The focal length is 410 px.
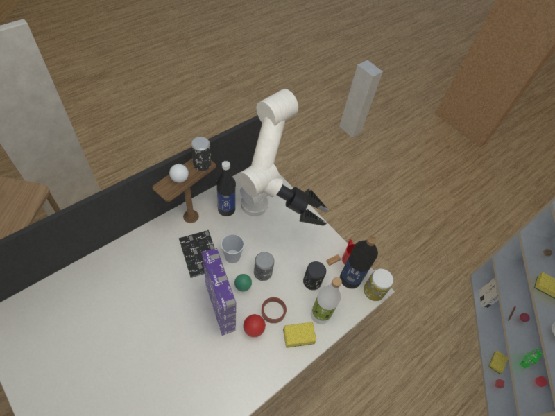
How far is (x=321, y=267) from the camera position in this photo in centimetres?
155.6

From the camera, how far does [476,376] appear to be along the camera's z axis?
212.2cm

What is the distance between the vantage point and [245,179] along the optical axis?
129.5 cm

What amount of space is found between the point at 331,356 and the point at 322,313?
776mm

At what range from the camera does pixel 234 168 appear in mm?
1870

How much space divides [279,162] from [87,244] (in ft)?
4.97

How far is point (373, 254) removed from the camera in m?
1.44

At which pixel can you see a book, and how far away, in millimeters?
(194, 251), 1655 millimeters

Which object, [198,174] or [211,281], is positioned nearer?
[211,281]

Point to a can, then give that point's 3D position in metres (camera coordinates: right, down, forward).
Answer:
[263, 266], at (-0.050, 0.218, 1.535)

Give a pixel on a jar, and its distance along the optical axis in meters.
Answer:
[378,284], 1.521 meters

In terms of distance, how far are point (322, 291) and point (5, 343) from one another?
1.09m

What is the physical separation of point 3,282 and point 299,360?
105.9 cm

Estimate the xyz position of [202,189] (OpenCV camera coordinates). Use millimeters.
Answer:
(-331, -81, 1820)

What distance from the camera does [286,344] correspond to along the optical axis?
4.790ft

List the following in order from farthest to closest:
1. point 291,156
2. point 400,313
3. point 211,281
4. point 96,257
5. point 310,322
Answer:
point 291,156 > point 400,313 > point 96,257 > point 310,322 > point 211,281

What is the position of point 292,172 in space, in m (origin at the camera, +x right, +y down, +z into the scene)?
(0.100, -0.235, 2.777)

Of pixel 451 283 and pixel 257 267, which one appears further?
pixel 451 283

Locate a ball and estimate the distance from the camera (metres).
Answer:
(243, 282), 1.541 metres

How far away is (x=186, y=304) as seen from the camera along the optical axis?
154.1 centimetres

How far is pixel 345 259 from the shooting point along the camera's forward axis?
1667 mm
